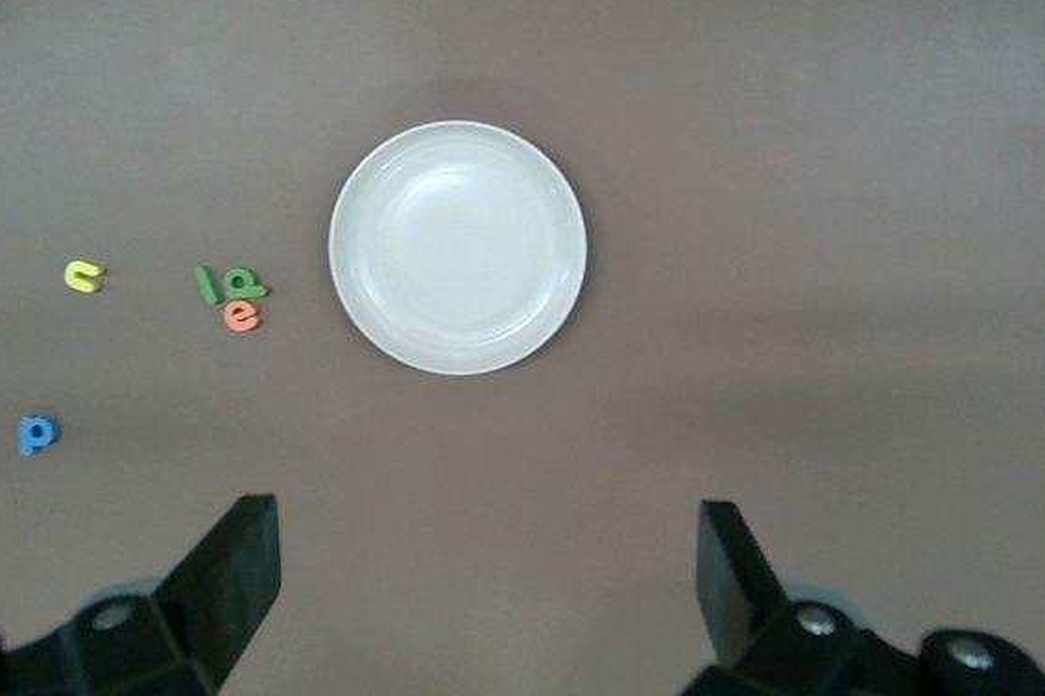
Operator: the plate near 456,235 how wide
Robot: 0.201 m.
Operator: Tell me the distance from the viewpoint to the plate near 456,235.
Robot: 0.574 m.
